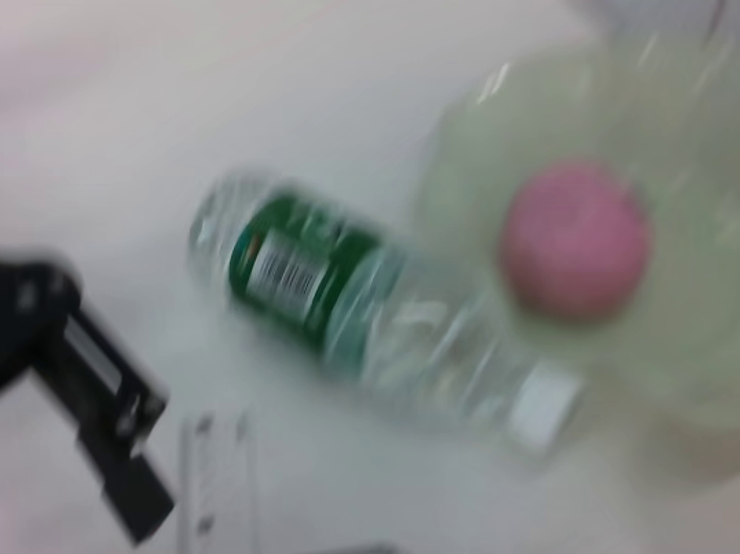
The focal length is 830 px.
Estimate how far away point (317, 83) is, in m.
0.500
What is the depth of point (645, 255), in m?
0.354
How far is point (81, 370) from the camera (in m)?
0.225
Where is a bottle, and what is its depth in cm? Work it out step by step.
Position in the image: (389, 315)
Endpoints: (197, 216), (570, 411)
Size in pixels = √((570 - 197)² + (411 - 216)²) = 421 px
Real size ≈ 18.0 cm
Depth = focal length × real size / size in pixels = 830 × 18.0 / 421 = 35.5 cm
